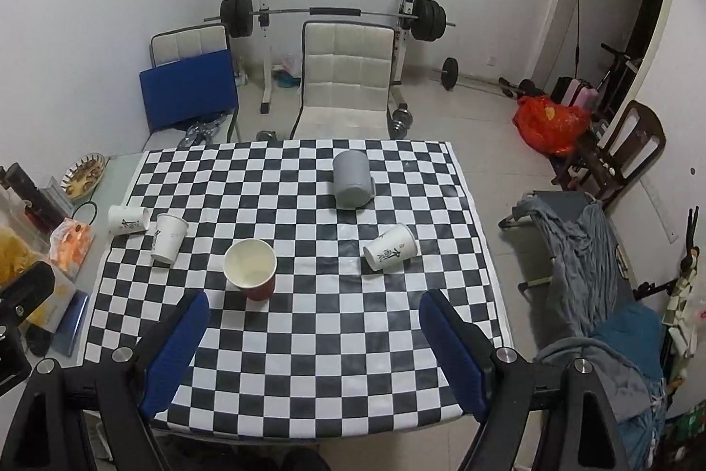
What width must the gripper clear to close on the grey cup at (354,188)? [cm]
8.2 centimetres

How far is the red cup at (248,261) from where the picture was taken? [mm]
504 millimetres

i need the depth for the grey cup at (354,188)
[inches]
24.8 inches

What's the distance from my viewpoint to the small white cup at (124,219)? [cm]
59.8 centimetres

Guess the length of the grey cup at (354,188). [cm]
13.3 centimetres

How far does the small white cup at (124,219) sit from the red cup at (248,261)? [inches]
13.6 inches

